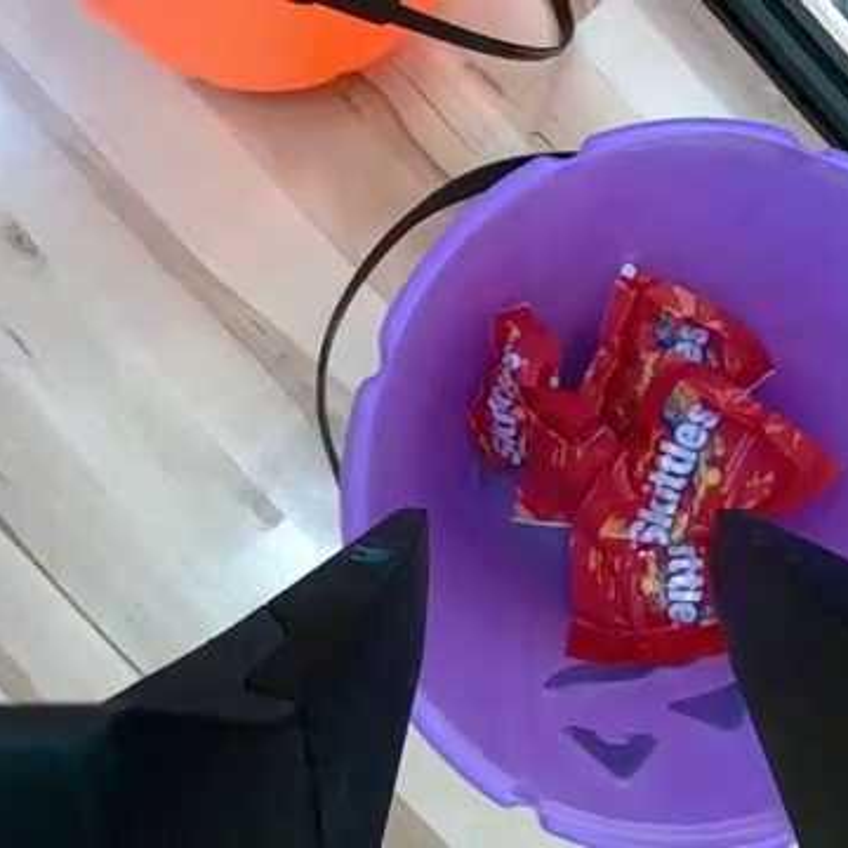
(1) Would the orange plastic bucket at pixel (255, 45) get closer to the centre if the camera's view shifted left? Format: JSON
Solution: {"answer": "yes"}
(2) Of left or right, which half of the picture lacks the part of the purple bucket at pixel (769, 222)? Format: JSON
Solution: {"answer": "left"}
